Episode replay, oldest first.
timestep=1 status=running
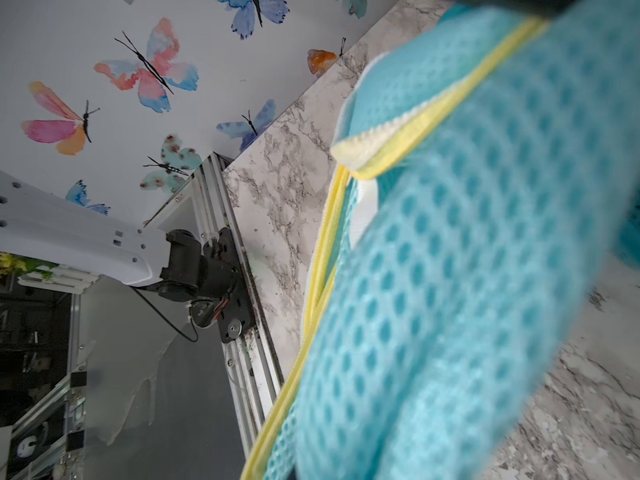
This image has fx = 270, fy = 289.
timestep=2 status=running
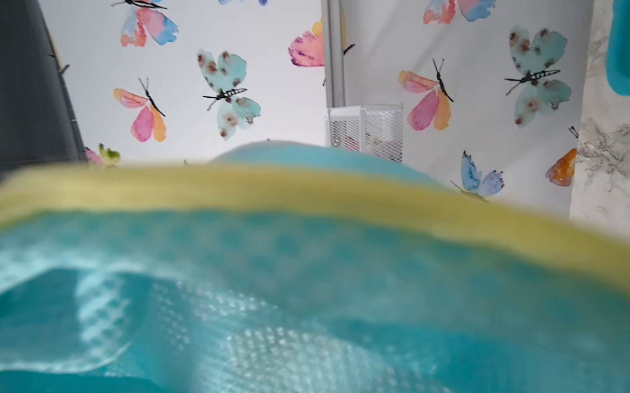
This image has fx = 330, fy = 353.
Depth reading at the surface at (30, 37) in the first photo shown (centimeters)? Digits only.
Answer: 42.3
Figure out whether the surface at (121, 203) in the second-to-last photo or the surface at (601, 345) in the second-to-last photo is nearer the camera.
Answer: surface at (601, 345) in the second-to-last photo
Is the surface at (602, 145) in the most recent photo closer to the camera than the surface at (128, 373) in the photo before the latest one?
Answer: Yes.
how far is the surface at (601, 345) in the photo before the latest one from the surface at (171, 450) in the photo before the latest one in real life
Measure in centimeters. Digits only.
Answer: 62.3
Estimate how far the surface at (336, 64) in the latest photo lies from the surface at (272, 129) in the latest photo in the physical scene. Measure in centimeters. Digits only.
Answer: 16.9
